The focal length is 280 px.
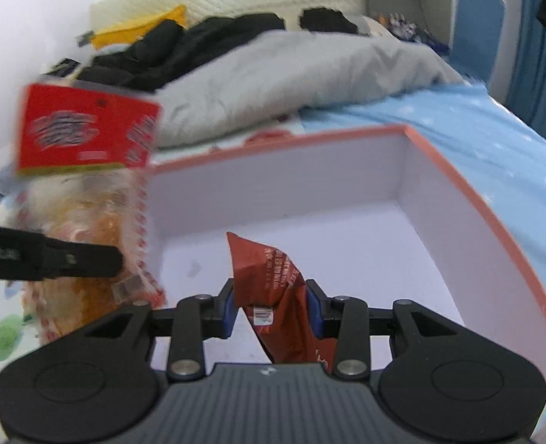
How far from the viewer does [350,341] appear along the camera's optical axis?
6.7cm

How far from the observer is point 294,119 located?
0.55 metres

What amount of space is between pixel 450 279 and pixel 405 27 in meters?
1.93

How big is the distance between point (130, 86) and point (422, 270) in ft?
2.31

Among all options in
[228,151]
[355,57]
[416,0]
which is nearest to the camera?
[228,151]

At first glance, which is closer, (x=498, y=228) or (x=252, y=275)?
(x=252, y=275)

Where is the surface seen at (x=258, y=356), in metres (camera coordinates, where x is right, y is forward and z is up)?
(-0.014, 0.250, -0.129)

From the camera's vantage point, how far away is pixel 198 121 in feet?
1.67

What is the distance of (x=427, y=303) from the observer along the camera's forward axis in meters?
0.26

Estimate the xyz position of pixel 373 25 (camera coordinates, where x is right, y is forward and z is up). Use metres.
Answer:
(0.529, 1.157, 1.022)

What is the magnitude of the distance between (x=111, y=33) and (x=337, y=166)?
1.79 metres

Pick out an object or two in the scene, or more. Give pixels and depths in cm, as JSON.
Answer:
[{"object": "box", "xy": [475, 218], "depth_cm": 20.5}]

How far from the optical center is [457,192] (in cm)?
22.6

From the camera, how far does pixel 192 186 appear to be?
12.66 inches

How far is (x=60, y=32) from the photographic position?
1.26 meters

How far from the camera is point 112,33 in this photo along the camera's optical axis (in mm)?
1248

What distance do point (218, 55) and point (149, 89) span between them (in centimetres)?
20.8

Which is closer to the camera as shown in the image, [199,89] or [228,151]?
[228,151]
